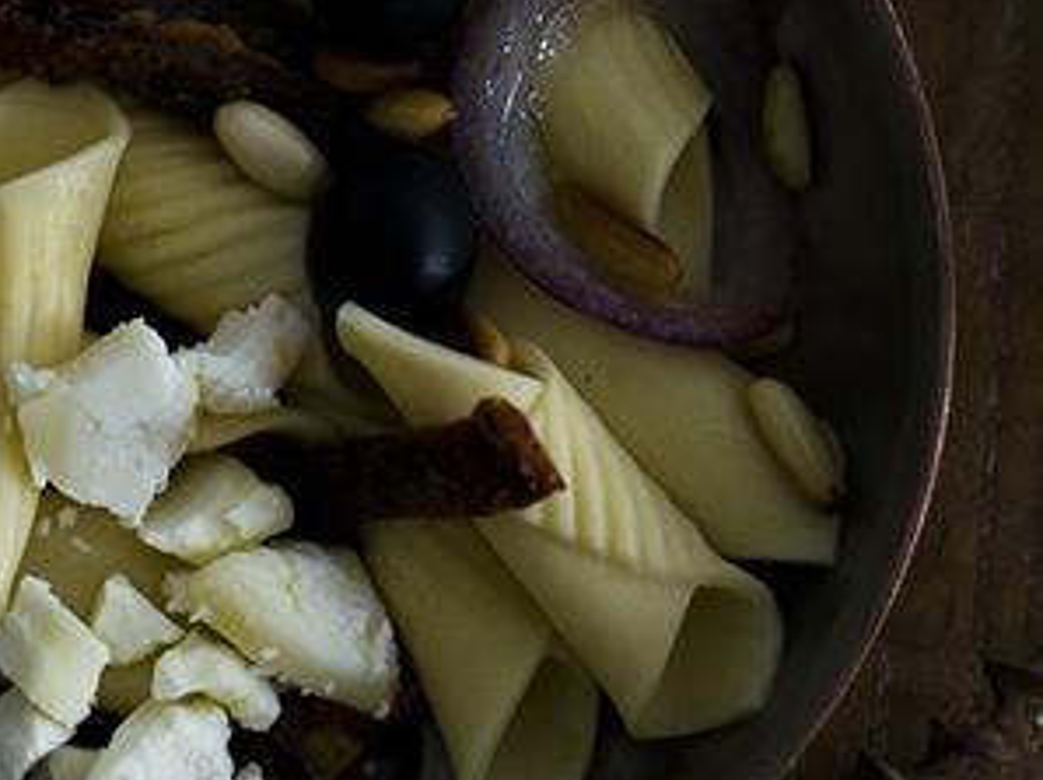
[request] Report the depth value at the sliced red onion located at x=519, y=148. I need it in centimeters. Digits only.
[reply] 68.5
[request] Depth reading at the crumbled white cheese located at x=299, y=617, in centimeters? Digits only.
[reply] 65.6
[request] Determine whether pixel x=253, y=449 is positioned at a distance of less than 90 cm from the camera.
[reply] yes
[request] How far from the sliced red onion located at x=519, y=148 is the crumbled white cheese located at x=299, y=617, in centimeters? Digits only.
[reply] 7.0
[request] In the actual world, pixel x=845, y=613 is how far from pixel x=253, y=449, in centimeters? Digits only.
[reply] 7.8
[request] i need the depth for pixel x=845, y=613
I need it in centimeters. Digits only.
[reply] 65.4
